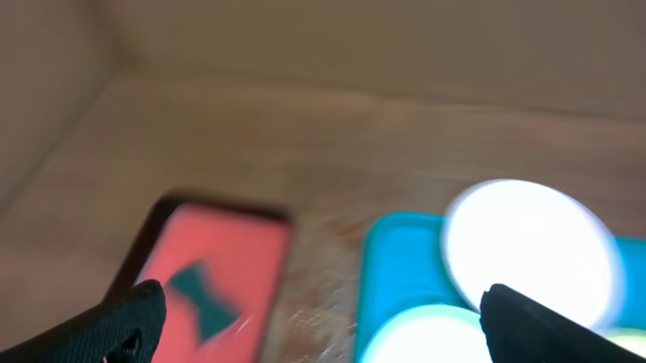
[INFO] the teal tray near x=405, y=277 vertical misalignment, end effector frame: down 0.204 metres
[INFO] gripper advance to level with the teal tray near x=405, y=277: 0.232 metres
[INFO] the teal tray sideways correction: right 0.098 metres
